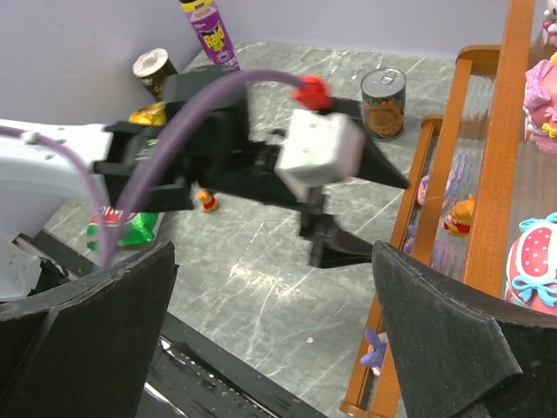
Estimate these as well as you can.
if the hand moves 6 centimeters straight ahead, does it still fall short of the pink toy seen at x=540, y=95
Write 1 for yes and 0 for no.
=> 1
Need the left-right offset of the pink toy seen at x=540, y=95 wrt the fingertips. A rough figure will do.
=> Right 16 centimeters.
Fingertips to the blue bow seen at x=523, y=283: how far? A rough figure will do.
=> About 12 centimeters.
